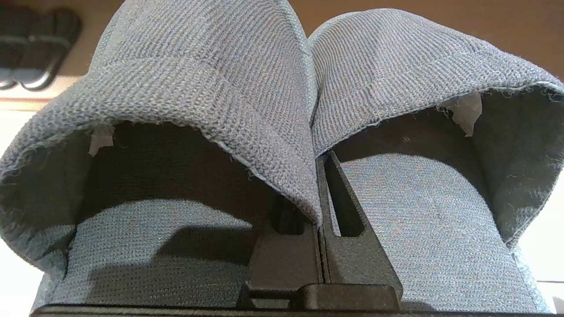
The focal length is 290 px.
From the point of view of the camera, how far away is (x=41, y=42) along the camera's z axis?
758 mm

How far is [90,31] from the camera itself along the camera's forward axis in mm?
816

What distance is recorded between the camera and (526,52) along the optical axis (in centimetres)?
87.8

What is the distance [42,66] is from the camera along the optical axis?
74.0cm

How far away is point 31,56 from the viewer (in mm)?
745
